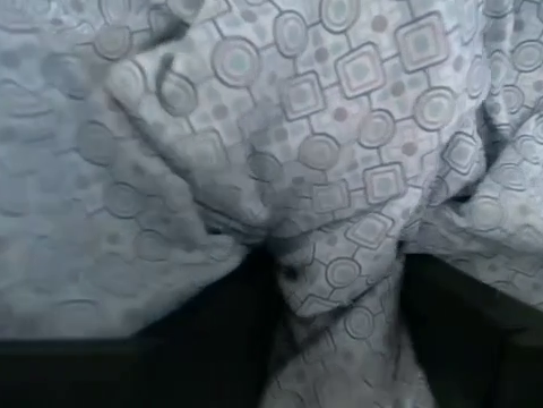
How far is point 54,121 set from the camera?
78mm

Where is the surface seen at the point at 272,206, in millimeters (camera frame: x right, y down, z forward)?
(0, 1, 82)

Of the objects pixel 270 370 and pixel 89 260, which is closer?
pixel 89 260

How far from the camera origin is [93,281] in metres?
0.076

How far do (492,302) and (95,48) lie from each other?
95mm

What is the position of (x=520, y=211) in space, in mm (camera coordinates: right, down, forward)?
(62, 2, 87)

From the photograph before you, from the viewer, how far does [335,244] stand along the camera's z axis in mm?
83

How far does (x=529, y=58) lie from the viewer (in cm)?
8.6

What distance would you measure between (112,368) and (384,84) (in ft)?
0.227

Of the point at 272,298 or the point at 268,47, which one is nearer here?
the point at 268,47

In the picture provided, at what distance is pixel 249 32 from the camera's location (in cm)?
7.3

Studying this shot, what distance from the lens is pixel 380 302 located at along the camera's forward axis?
89 millimetres

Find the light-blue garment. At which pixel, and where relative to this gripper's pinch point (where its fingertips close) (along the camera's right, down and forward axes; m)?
(335, 299), offset (-0.004, 0.003, -0.023)

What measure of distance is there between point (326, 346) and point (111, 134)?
69 millimetres

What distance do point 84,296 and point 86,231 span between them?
0.043 feet

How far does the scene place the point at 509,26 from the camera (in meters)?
0.084

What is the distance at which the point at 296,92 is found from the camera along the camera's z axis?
76 mm
